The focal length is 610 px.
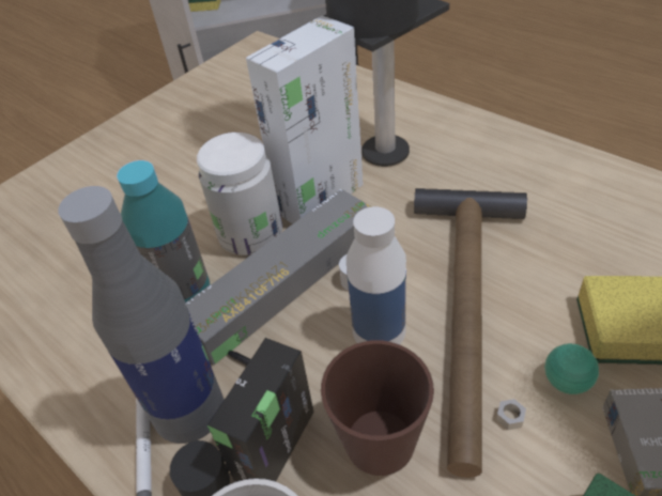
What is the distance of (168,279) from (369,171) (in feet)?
1.140

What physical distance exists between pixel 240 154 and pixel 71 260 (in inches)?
9.03

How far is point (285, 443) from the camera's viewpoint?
1.476 ft

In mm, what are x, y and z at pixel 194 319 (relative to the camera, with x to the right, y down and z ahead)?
(-118, 61, 523)

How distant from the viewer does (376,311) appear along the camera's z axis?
485 mm

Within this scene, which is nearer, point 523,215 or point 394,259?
point 394,259

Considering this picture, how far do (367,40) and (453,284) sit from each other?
236mm

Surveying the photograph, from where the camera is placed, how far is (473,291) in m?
0.533

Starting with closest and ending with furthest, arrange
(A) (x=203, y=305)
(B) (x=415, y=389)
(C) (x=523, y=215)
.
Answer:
(B) (x=415, y=389) < (A) (x=203, y=305) < (C) (x=523, y=215)

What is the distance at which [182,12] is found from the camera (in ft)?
5.083

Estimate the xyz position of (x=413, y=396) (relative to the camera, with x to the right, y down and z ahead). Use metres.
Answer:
(0.060, 0.108, 0.447)

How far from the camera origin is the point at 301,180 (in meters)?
0.595

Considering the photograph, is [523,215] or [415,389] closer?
[415,389]

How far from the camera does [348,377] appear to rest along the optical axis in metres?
0.449

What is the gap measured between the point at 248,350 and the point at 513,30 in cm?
227.2

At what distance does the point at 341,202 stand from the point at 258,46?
42.4 centimetres

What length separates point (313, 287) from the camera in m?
0.584

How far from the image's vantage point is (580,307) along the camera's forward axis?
0.537 m

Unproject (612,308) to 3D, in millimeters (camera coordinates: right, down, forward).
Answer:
(227, 49, 500)

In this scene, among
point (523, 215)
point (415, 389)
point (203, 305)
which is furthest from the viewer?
point (523, 215)

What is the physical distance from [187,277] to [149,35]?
2.448 meters

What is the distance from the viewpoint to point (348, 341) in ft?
1.764
